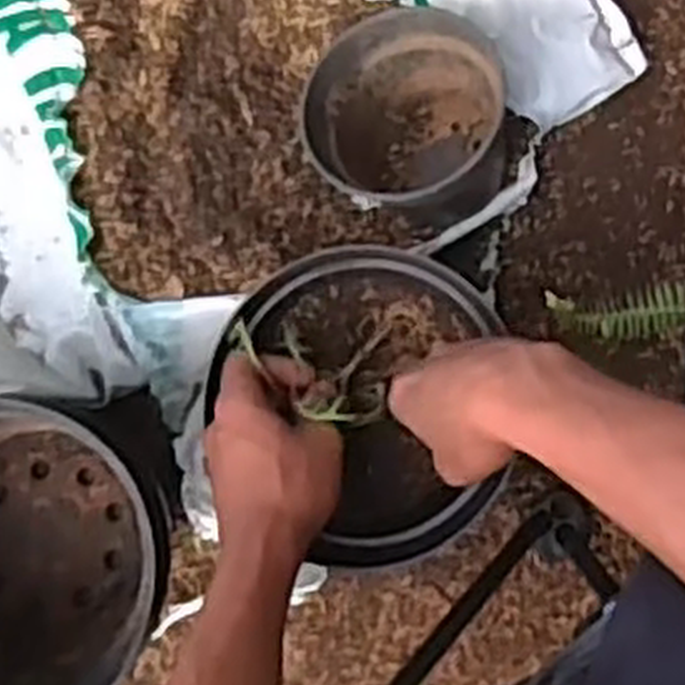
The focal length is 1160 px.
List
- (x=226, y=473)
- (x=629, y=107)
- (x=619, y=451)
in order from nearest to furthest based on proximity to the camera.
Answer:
(x=619, y=451) < (x=226, y=473) < (x=629, y=107)

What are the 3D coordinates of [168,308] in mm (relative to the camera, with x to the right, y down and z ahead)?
(-103, -23, 725)

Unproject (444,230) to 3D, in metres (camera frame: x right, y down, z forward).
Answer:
(0.066, -0.073, 0.749)

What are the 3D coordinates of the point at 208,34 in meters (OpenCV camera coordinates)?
(-0.087, -0.201, 0.752)

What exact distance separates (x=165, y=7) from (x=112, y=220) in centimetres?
14.1

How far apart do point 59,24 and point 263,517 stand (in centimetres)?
34.9

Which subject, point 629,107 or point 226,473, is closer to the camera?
point 226,473

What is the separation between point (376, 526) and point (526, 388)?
0.226 meters

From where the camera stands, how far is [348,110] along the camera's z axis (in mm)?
726

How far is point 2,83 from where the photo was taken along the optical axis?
0.737 metres

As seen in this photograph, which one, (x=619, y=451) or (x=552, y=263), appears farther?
(x=552, y=263)

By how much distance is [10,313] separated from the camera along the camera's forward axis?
0.757 meters

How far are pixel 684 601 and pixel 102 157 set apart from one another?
1.446ft

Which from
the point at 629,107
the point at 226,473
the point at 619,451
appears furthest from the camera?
the point at 629,107

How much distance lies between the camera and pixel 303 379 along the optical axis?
0.678 m

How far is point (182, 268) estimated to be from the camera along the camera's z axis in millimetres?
731

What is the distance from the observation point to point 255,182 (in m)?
0.748

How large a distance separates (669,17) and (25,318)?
1.537 feet

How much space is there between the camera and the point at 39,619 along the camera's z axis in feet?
2.461

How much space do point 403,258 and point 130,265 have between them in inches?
6.64

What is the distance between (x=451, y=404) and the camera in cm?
56.2

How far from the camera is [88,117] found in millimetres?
726
